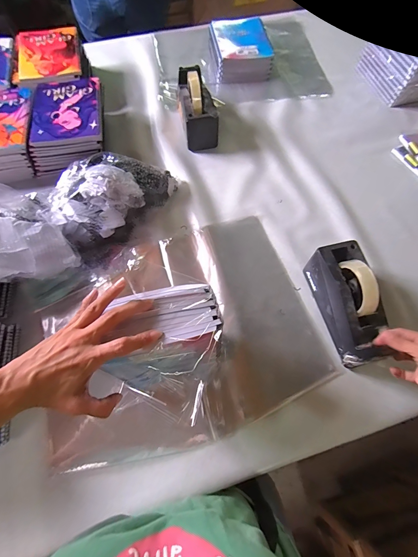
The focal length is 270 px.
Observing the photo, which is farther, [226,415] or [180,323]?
[226,415]

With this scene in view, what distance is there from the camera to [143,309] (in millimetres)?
322

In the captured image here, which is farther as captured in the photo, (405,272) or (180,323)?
(405,272)

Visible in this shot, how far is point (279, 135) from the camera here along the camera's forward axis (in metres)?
0.705

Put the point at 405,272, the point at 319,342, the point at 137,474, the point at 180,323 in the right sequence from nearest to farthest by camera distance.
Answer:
the point at 180,323 → the point at 137,474 → the point at 319,342 → the point at 405,272

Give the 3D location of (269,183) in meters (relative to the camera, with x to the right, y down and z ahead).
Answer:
(0.143, -0.227, 0.650)

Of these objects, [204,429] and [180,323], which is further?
[204,429]

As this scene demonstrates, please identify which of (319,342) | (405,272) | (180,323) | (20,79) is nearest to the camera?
(180,323)

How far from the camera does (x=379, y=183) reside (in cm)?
65.0

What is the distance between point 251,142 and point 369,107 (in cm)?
35.9

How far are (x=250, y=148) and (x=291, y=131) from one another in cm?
12.3

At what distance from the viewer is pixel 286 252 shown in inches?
22.75

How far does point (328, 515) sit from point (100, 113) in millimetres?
1313

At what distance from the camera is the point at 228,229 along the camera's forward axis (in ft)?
1.968

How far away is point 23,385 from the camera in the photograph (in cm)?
26.9

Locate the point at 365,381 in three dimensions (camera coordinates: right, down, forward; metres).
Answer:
(0.262, 0.172, 0.457)

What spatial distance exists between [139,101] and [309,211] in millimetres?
558

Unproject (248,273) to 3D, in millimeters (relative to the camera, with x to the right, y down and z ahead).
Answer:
(81, -10, 559)

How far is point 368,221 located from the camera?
2.075ft

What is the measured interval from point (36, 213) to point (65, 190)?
0.237 ft

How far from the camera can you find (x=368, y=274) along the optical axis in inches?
16.64

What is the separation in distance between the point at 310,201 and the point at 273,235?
132 mm

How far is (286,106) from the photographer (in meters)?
0.754
